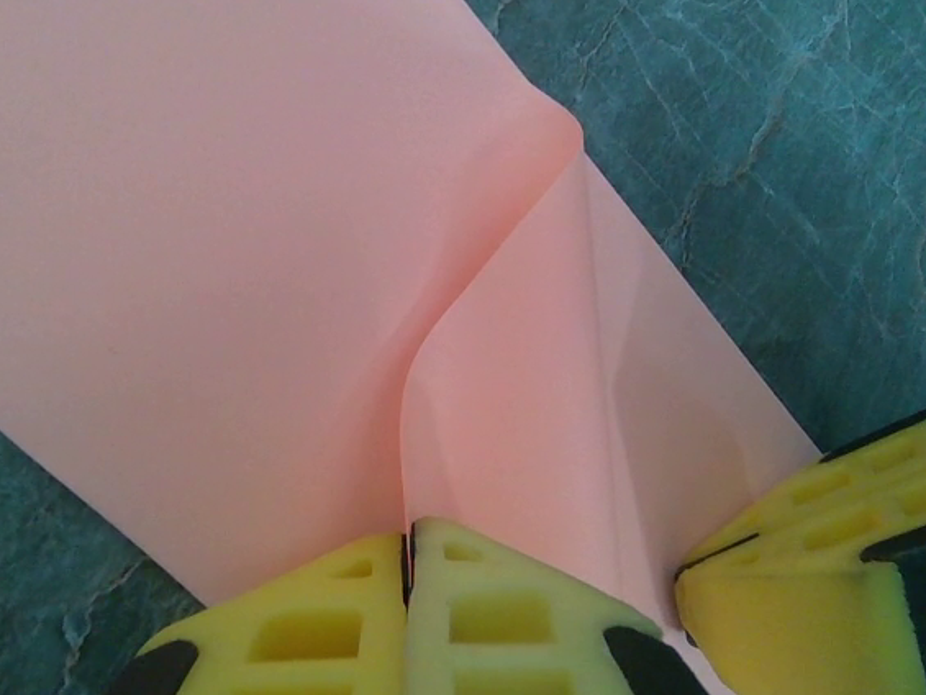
(1) distance left right from fingers to the curled sheet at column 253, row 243? I need it in centimeters.
Solution: 2.4 centimeters left.
(2) Tell me the distance from the camera to the curled sheet. I need it in centimeters.
Solution: Approx. 9.2 centimeters.
